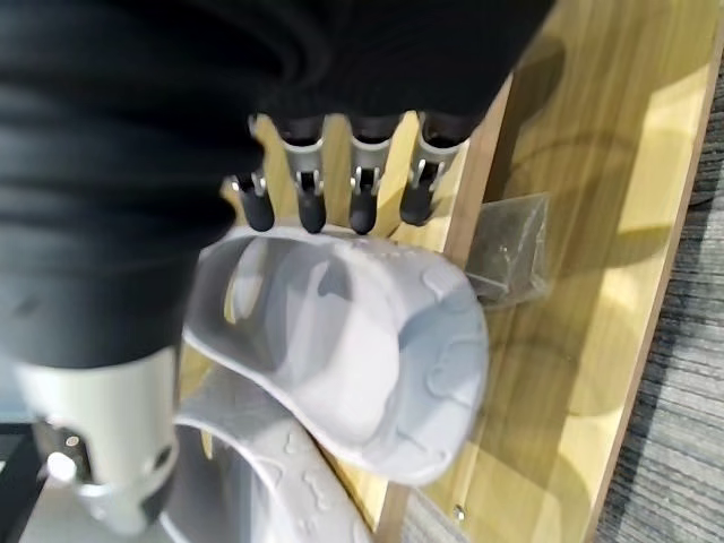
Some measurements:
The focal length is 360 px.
Q1. Depth of pixel (384, 337) from the viewer? Measure in millimeters. Digits only.
A1. 160

Q2. Tell me which of pixel (655, 189) and pixel (532, 322) sits nearer to the lens.
A2. pixel (655, 189)

Q3. Checking: how far is pixel (563, 424) from pixel (605, 316)? Measure in millimeters. Digits only.
A3. 93

Q4. Please report the distance between the lens and pixel (563, 424). Measure in millimeters. Digits only.
A4. 288

Q5. Find the depth of pixel (337, 251). Measure in millimeters. Digits only.
A5. 169

Q6. Let me know the depth of pixel (476, 321). Measure in millimeters. Digits only.
A6. 140

Q7. what is distance of pixel (605, 316) to the camera
Measure in millimeters. Digits only.
A7. 266

Q8. Please compute the straight-line distance between pixel (532, 322) and pixel (384, 337). Measure in millimeters. Digits only.
A8. 207

